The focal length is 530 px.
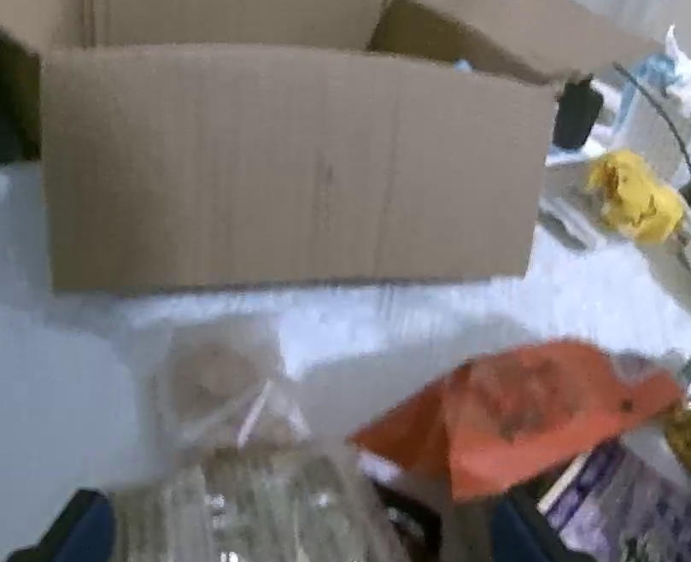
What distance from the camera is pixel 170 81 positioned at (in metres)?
0.193

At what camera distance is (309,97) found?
218mm

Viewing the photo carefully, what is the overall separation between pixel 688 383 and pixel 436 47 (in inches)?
11.73

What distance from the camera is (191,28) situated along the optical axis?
389 millimetres

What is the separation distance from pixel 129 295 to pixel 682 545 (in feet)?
0.932

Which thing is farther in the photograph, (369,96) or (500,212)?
(500,212)

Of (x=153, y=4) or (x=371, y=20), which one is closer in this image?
(x=153, y=4)

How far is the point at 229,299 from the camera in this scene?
271 mm

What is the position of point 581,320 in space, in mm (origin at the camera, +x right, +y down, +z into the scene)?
(158, 22, 324)

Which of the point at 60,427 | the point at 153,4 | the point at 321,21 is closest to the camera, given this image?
the point at 60,427

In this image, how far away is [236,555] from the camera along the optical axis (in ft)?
0.384

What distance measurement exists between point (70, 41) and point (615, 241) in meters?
0.429

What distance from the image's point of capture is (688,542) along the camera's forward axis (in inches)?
6.23

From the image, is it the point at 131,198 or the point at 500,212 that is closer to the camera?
the point at 131,198

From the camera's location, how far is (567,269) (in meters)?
0.364

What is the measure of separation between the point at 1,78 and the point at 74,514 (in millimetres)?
356

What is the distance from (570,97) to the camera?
0.442 meters

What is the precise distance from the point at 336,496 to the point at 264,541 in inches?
1.02

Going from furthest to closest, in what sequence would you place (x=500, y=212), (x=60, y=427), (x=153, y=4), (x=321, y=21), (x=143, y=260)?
1. (x=321, y=21)
2. (x=153, y=4)
3. (x=500, y=212)
4. (x=143, y=260)
5. (x=60, y=427)

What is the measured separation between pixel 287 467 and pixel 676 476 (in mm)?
236

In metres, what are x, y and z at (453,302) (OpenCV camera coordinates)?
(0.065, 0.012, 0.309)

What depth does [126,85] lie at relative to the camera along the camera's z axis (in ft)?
0.613

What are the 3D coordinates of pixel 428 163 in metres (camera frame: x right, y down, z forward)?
(0.041, -0.058, 0.253)
